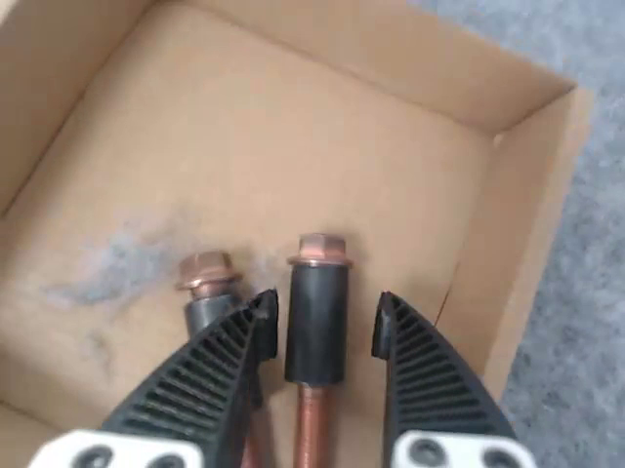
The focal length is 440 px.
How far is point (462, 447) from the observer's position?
0.074 meters

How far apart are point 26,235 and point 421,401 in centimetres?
13.8

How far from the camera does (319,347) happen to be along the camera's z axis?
0.431ft

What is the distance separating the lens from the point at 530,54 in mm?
177

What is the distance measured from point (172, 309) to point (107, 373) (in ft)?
0.090

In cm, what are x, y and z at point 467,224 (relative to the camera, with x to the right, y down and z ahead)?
(5.3, -0.4, 16.2)

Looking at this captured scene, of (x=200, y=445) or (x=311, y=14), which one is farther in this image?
(x=311, y=14)

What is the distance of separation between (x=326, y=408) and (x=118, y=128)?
0.119 m

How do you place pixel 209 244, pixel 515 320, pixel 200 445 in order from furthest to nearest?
pixel 209 244, pixel 515 320, pixel 200 445

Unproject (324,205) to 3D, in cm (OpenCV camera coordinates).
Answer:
(0.1, -1.0, 15.6)

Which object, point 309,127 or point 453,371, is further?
point 309,127

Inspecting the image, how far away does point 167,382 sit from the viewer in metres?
0.091

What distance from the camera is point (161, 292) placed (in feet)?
0.489

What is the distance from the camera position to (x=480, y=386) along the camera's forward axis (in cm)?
9.1

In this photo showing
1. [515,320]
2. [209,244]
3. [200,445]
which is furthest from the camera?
[209,244]

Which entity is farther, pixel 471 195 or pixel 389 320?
pixel 471 195

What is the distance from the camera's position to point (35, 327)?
0.143 meters

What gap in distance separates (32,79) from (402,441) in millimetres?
144

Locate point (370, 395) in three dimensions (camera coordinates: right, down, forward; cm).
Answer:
(1.6, 5.5, 14.9)

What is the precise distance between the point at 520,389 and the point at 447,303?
35 millimetres

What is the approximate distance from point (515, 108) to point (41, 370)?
0.180 metres

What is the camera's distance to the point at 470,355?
122 mm

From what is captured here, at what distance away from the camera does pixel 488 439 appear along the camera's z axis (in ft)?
0.249
